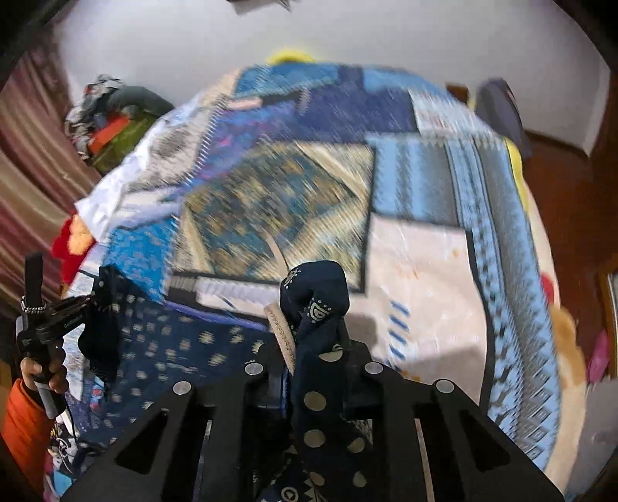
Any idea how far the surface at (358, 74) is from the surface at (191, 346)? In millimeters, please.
539

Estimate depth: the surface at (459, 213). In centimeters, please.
19

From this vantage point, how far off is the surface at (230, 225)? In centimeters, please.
24

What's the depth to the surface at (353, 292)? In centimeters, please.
17

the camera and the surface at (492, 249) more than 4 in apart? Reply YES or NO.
YES.

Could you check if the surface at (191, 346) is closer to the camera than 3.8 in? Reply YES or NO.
NO.

